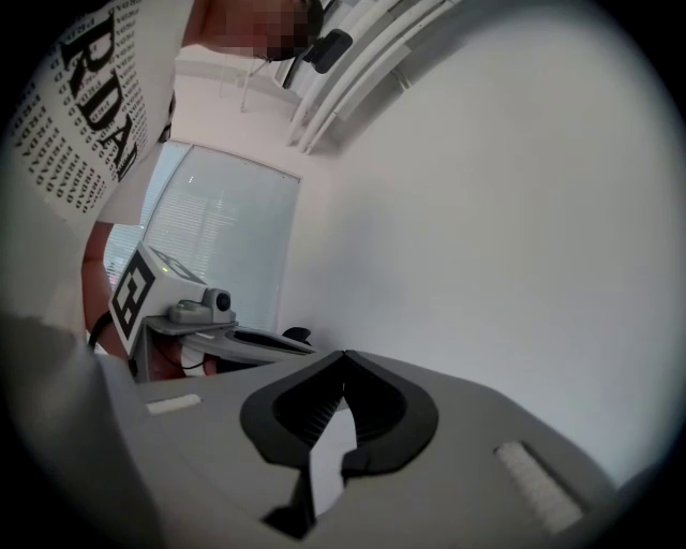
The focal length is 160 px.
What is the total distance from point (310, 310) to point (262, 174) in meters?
1.19

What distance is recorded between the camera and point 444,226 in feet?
1.54

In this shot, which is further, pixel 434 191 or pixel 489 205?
pixel 434 191

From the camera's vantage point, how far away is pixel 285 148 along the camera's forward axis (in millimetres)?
1279

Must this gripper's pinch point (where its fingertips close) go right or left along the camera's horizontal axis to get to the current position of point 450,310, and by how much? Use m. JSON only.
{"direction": "right", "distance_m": 0.319}

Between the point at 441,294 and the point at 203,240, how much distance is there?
132.8 centimetres

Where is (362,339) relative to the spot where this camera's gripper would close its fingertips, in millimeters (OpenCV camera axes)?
(92, 261, 604)

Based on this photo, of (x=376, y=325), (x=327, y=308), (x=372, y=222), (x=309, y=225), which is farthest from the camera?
(x=309, y=225)

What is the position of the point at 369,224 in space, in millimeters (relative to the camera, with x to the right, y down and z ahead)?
(132, -249, 832)

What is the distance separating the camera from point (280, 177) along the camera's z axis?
3.996 feet

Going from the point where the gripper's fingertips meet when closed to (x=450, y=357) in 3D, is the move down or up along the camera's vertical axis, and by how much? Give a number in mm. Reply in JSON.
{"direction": "down", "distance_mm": 197}

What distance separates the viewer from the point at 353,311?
2.694ft

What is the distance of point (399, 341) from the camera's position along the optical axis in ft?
1.80

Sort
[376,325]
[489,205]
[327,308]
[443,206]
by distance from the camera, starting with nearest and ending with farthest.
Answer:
[489,205]
[443,206]
[376,325]
[327,308]

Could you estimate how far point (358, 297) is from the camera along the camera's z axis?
2.635 ft

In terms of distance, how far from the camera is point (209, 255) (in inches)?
34.46

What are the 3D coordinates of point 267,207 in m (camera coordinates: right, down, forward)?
(-0.599, -0.498, 1.138)

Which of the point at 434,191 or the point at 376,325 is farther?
the point at 376,325

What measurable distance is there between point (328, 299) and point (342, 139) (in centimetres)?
169.4

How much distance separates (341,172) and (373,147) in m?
0.45

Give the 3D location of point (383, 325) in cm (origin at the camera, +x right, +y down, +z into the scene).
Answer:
(15.9, 22.1, 63.3)

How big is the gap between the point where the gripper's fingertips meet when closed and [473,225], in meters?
0.51

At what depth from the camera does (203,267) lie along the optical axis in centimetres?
84.4

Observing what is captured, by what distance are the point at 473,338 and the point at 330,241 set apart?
1050 millimetres

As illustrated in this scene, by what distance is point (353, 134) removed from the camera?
126.7 cm

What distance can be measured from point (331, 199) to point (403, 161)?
0.80m

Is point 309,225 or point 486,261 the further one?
point 309,225
